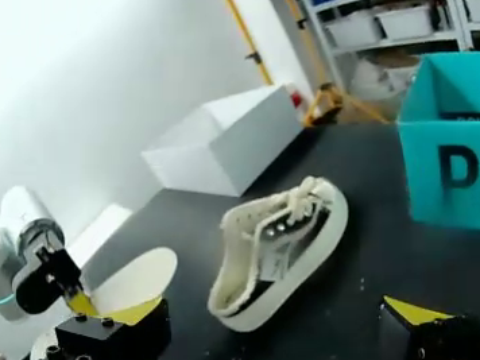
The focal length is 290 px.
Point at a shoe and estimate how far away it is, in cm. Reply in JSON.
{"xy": [281, 235], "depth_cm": 35.4}
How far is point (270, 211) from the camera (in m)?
0.408
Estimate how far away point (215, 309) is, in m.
0.336
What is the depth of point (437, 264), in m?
0.302
